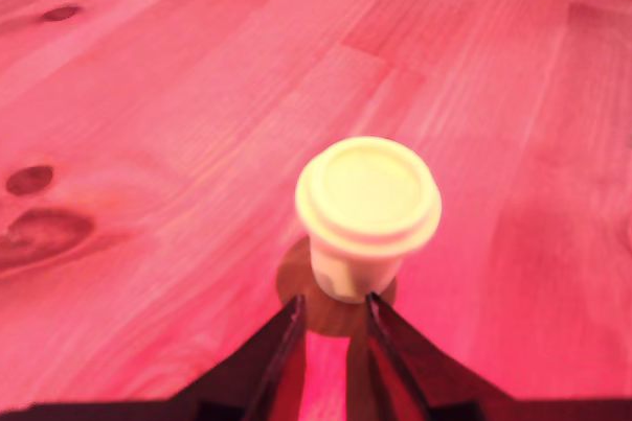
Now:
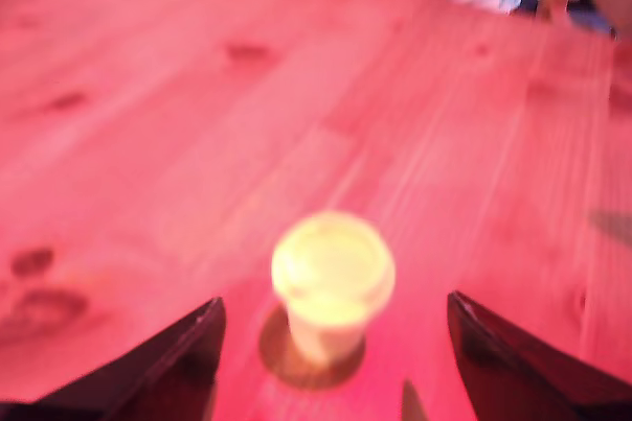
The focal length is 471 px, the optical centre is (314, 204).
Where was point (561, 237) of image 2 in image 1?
[611, 164]
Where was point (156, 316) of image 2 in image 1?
[170, 238]
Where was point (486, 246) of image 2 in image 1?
[530, 171]
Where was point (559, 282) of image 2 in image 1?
[611, 210]
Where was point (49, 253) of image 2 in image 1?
[49, 170]
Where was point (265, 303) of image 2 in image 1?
[287, 230]
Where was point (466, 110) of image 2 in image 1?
[503, 29]
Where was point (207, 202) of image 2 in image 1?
[221, 121]
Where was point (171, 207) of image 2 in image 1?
[181, 125]
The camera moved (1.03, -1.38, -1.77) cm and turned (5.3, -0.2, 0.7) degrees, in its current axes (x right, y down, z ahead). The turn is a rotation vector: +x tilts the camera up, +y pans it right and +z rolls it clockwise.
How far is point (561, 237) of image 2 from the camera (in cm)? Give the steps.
Match in image 1: (611, 164)
Lens distortion: small
With the camera's turn undone = (611, 164) rotated by (-5.3, 0.2, -0.7) degrees = (612, 204)
Parallax in x = 612 - 561 = 51 px
Pixels from centre = 612 - 314 = 298 px
Depth = (focal length * move right - pixels from centre * move ahead) / parallax = (471 * 1.03 - 298 * (-1.77)) / 51 = (485.13 - (-527.46)) / 51 = 1012.59 / 51 = 19.9 cm
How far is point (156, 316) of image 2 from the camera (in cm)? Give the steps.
Match in image 1: (170, 238)
Lens distortion: small
With the camera's turn undone = (170, 238) rotated by (-5.3, 0.2, -0.7) degrees = (171, 284)
Parallax in y = 284 - 316 = -32 px
Pixels from centre = 284 - 204 = 80 px
Depth = (focal length * move down - pixels from centre * move ahead) / parallax = (471 * (-1.38) - 80 * (-1.77)) / (-32) = (-649.98 - (-141.6)) / (-32) = -508.38 / (-32) = 15.9 cm
